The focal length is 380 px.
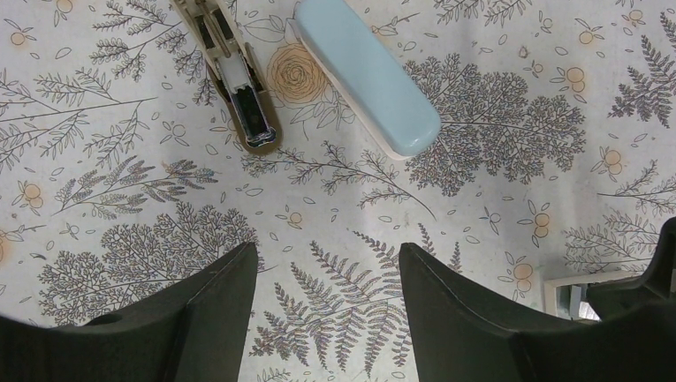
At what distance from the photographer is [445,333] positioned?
0.091 m

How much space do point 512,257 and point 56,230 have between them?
30.5 centimetres

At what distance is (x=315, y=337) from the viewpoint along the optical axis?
10.07 inches

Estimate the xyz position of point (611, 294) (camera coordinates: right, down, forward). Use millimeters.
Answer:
(146, 55, 200)

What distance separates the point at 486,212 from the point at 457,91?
0.081 metres

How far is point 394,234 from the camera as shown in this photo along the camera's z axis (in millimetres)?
251

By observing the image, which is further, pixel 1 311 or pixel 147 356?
pixel 1 311

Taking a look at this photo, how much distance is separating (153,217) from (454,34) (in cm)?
22.9

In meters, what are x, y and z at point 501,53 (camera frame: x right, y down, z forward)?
(0.105, -0.088, 0.244)

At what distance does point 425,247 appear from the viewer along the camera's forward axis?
252mm

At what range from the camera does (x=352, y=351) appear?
0.257 m

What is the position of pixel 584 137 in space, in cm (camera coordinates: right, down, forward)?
(16.1, -3.5, 24.8)

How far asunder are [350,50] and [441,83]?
7.7 centimetres

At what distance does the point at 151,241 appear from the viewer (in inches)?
9.85

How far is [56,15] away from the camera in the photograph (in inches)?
9.45

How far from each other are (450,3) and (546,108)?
9.2cm

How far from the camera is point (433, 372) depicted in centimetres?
10.2

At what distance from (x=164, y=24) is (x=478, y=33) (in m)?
0.200

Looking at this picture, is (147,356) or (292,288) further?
(292,288)

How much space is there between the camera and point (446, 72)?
0.245 m
